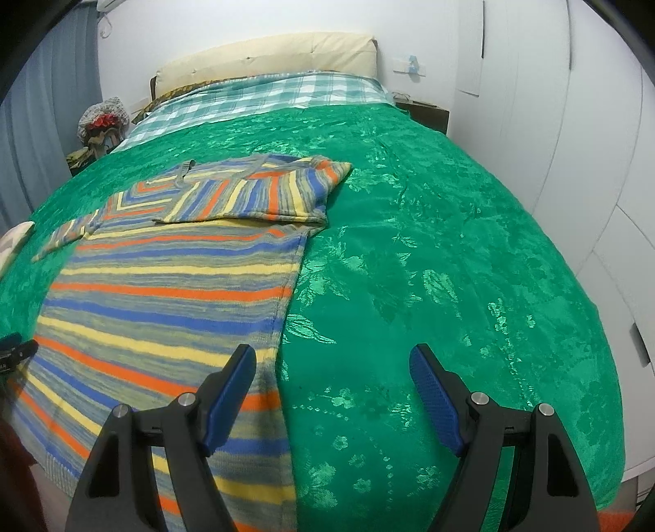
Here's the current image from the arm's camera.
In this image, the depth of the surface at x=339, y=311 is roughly 17.0 cm.
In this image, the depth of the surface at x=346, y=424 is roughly 11.8 cm.
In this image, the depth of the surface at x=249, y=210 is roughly 25.2 cm.
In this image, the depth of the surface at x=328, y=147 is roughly 41.2 cm.
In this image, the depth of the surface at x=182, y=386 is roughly 12.9 cm.
